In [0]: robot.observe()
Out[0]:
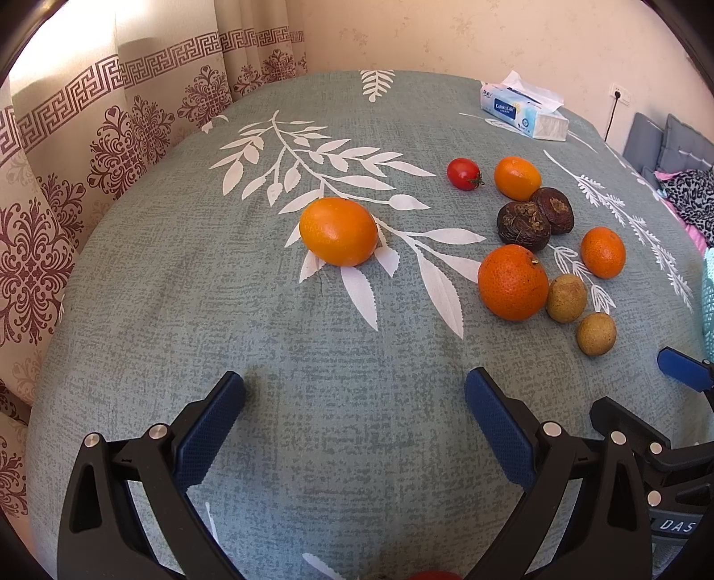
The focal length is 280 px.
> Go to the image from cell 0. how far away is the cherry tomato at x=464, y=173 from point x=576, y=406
0.177 meters
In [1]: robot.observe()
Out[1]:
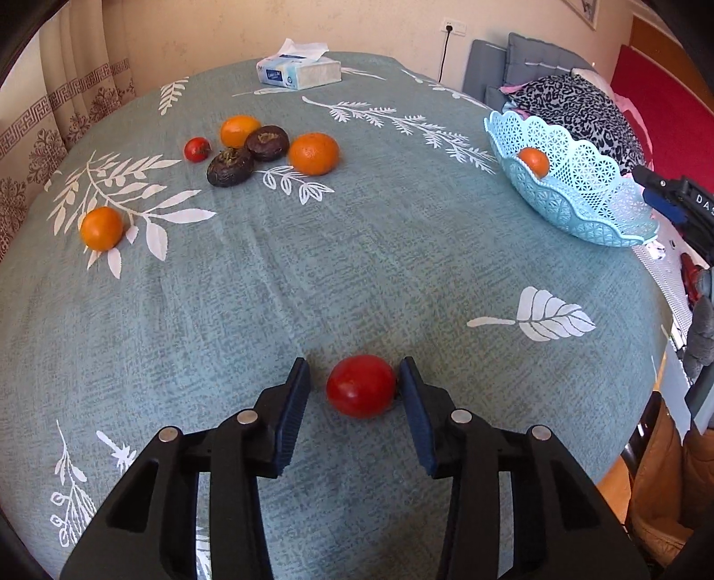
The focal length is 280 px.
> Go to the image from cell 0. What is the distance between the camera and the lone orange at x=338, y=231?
0.138 meters
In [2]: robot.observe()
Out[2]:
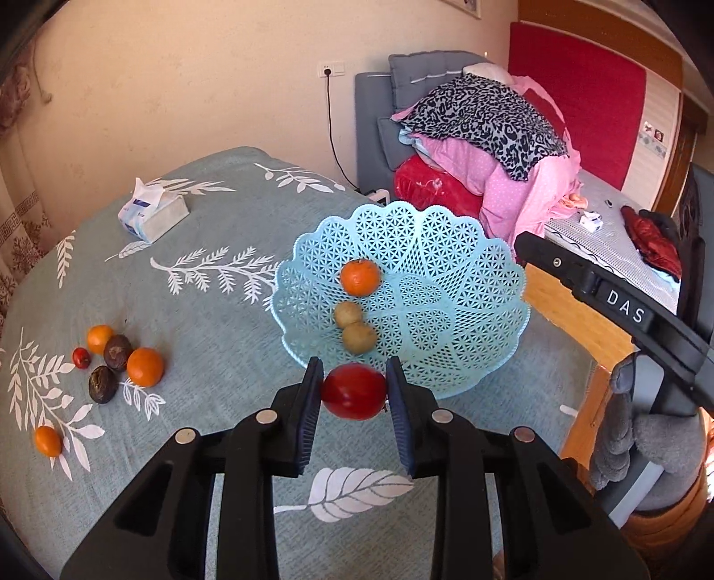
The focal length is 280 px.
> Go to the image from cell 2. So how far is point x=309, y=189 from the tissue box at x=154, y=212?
0.257 meters
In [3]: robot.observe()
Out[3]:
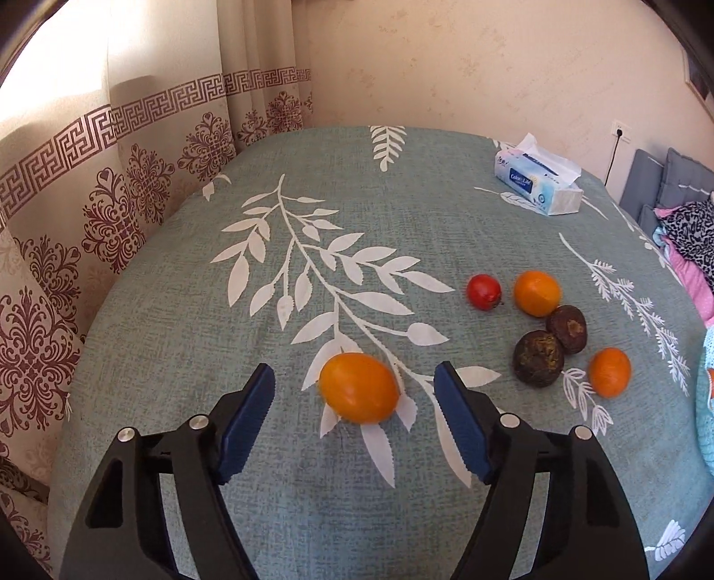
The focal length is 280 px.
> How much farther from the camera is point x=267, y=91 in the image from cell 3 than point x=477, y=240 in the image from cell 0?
0.400 meters
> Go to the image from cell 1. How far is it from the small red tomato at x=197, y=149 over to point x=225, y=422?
0.253 meters
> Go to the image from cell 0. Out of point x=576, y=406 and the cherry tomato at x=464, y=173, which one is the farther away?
the cherry tomato at x=464, y=173
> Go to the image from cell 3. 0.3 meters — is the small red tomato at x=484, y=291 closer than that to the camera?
yes
